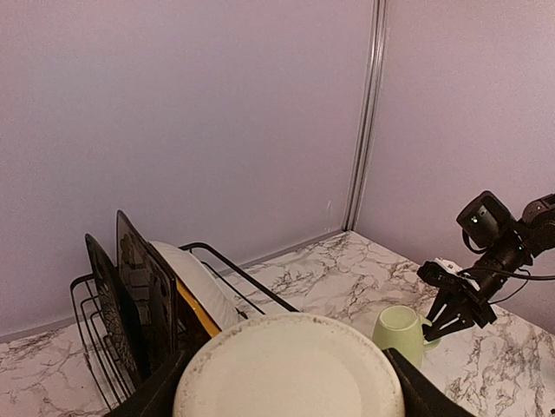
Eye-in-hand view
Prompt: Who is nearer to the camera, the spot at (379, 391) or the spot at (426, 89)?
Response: The spot at (379, 391)

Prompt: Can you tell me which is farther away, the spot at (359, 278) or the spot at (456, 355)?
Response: The spot at (359, 278)

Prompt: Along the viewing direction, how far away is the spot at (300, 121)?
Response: 65.9 cm

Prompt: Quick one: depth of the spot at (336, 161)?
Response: 79.6 cm

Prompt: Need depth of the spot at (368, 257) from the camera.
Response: 75.1 cm

